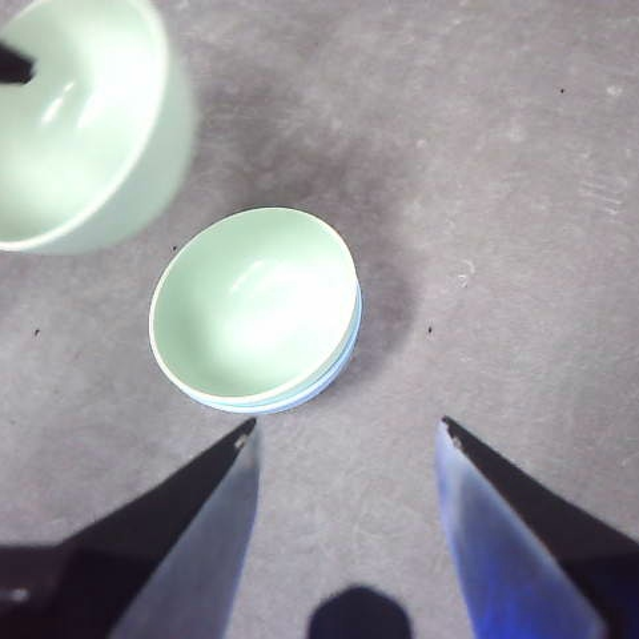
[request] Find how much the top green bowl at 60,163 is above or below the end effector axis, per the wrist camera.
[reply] 27 millimetres up
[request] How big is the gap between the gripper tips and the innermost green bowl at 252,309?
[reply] approximately 316 millimetres
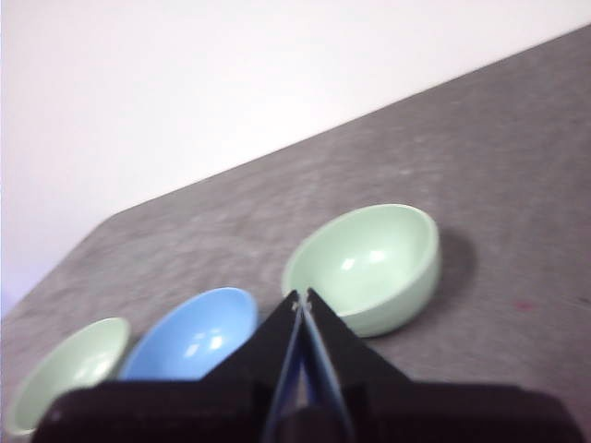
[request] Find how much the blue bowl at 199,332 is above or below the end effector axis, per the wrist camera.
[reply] 187 millimetres down
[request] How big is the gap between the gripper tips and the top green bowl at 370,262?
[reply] approximately 281 millimetres
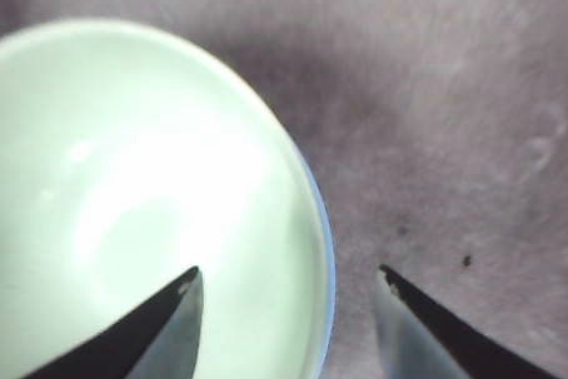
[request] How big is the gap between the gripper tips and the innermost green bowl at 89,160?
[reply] approximately 108 millimetres
